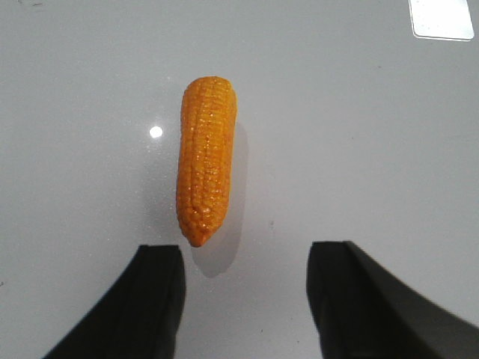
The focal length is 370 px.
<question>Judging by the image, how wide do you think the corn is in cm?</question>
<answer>roughly 3.8 cm</answer>
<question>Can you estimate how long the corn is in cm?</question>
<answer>roughly 13.2 cm</answer>
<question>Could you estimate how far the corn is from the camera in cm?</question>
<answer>roughly 27.9 cm</answer>
